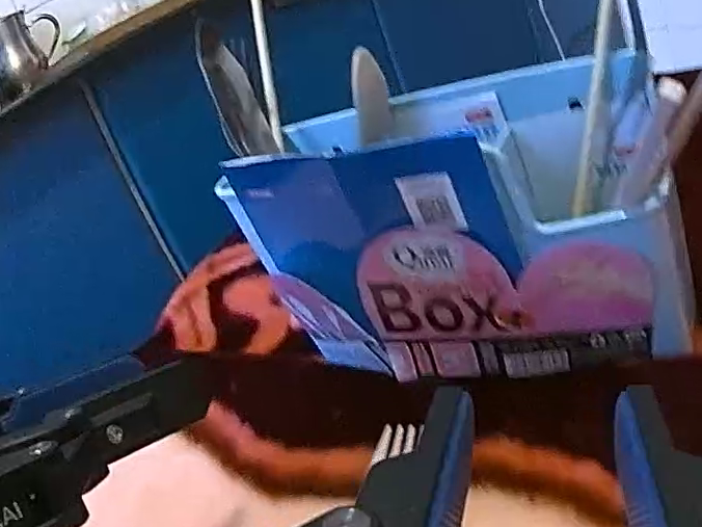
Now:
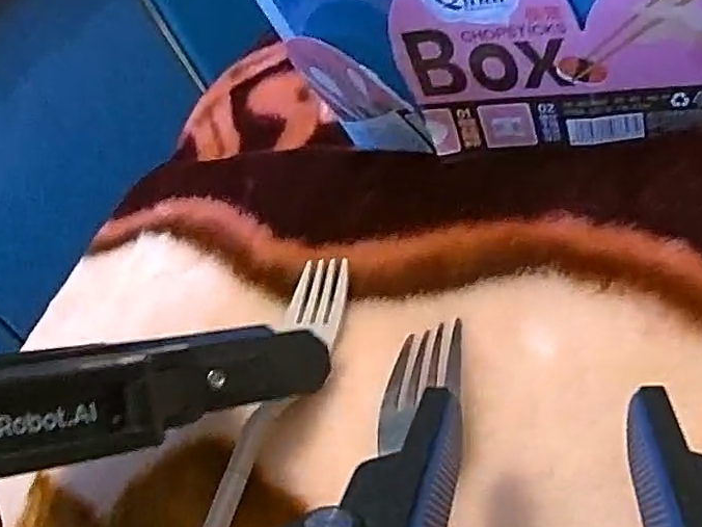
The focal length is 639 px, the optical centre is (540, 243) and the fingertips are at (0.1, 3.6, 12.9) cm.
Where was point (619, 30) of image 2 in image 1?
[545, 290]
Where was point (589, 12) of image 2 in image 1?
[520, 276]
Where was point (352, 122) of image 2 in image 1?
[323, 341]
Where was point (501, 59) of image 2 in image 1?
[449, 309]
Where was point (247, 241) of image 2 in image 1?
[232, 437]
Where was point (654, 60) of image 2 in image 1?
[575, 312]
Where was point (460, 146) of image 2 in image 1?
[416, 373]
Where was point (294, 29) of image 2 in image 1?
[276, 263]
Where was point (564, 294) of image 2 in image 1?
[501, 504]
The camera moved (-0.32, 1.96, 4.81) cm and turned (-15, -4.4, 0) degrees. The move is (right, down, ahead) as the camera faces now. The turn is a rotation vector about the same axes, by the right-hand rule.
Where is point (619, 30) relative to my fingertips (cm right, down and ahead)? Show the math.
In image 1: (545, 290)
Lens distortion: too large to triangulate
Estimated depth ~ 18.4 cm
Right of the camera ~ 2.4 cm
Down from the camera ~ -6.4 cm
From the fingertips = (right, down, depth) - fingertips = (2.4, -6.4, 18.4) - (0.1, 3.6, 12.9) = (2.3, -10.0, 5.5) cm
Between the fingers? no
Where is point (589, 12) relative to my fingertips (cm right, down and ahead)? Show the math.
In image 1: (520, 276)
Lens distortion: too large to triangulate
Estimated depth ~ 17.9 cm
Right of the camera ~ 1.4 cm
Down from the camera ~ -6.8 cm
From the fingertips = (right, down, depth) - fingertips = (1.4, -6.8, 17.9) - (0.1, 3.6, 12.9) = (1.3, -10.4, 5.0) cm
Between the fingers? no
